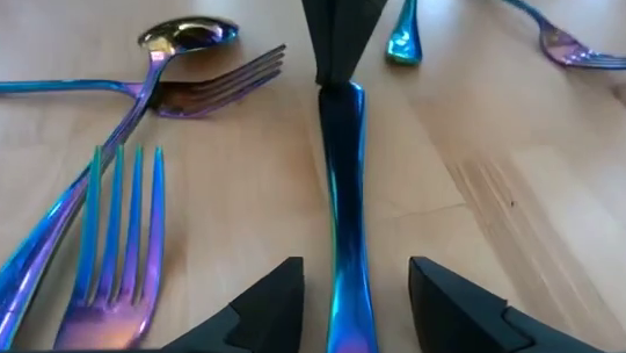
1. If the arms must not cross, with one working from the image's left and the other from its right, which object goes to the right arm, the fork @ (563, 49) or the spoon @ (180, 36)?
The fork.
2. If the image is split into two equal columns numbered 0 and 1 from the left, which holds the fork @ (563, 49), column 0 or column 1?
Column 1.
